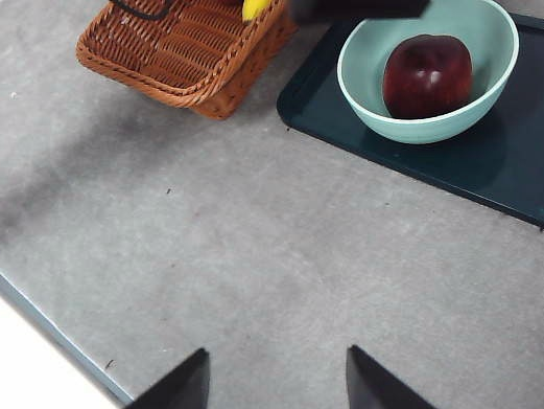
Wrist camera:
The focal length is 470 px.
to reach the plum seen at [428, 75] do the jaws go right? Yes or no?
Yes
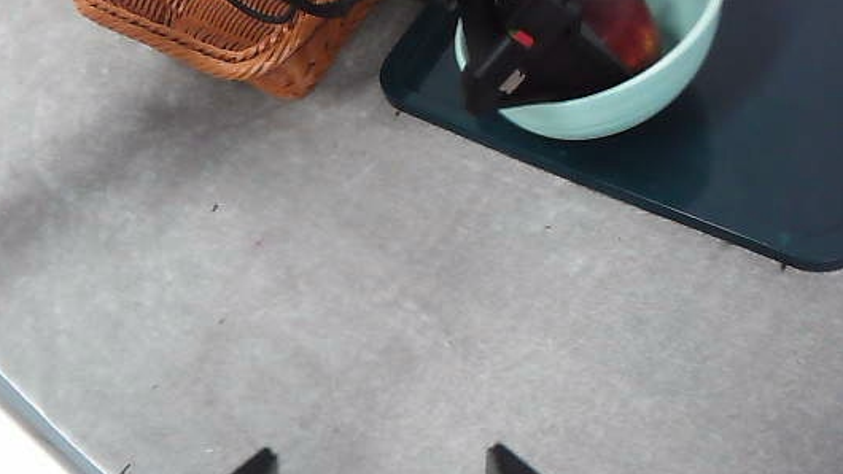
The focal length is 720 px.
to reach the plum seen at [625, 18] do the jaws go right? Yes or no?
Yes
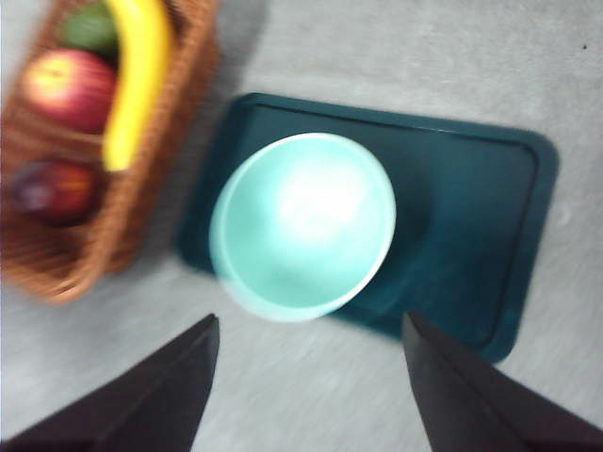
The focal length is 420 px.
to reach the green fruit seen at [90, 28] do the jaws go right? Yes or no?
No
